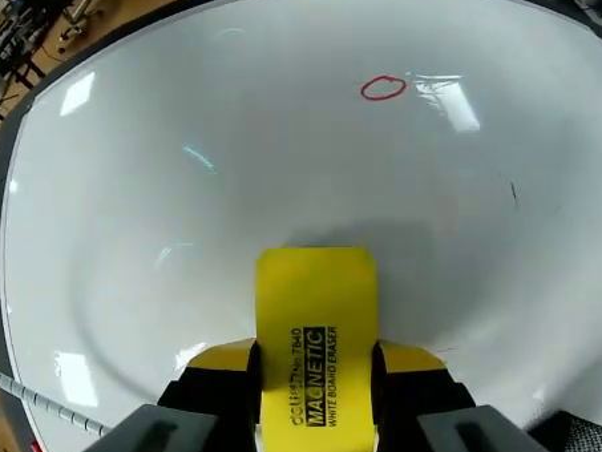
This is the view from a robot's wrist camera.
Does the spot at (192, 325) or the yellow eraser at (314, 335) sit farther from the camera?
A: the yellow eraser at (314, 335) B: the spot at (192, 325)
B
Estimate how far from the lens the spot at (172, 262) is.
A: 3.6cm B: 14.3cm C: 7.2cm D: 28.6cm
B
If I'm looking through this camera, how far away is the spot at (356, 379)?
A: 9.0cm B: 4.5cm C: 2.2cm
A
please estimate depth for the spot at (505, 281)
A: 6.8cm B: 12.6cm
B
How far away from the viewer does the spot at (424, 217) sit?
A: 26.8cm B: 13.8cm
B
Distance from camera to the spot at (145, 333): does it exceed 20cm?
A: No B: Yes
A
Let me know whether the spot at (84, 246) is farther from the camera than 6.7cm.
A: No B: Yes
B
